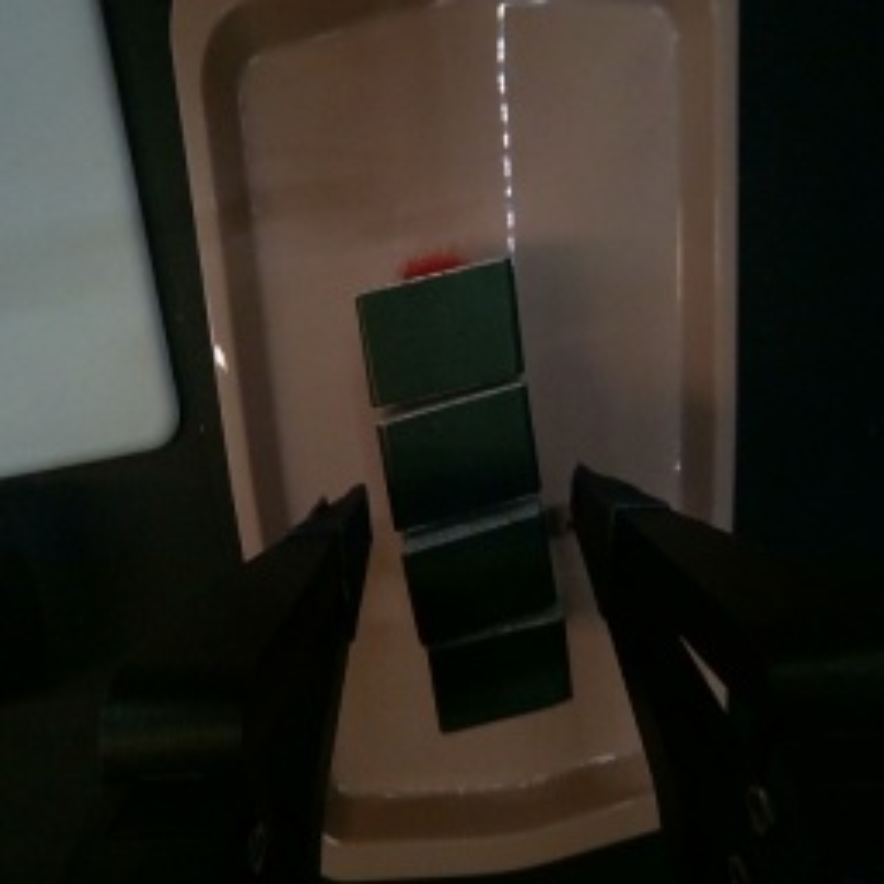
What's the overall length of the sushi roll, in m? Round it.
0.04m

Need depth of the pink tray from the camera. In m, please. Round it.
0.17m

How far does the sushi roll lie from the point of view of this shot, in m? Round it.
0.14m

